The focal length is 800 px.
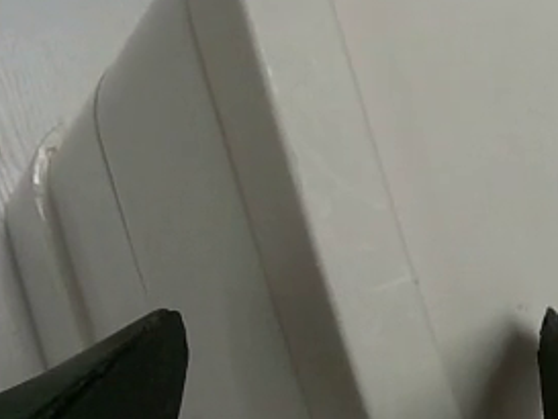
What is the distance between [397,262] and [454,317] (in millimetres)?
30

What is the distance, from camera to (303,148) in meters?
0.122

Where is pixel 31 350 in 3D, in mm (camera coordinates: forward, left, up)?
(337, 98, -57)

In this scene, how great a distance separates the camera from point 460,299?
0.147 m

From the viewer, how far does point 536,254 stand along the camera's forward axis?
155mm

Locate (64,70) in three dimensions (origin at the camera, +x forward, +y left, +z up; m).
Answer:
(0.366, 0.092, 0.060)

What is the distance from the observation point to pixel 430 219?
14.8 cm

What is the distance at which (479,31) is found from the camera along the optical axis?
15.9 cm

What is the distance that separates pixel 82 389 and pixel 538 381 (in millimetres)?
87

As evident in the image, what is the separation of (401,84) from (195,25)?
40 millimetres

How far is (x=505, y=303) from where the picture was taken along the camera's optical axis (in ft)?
0.494

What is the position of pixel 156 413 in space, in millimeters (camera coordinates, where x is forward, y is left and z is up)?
(134, 20, -34)

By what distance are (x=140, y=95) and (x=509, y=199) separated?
80mm

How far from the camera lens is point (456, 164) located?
0.500 feet

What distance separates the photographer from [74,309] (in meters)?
0.272

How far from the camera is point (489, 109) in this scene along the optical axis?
15.7cm

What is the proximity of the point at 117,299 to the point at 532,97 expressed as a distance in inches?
4.99

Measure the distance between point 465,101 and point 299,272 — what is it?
5.4cm
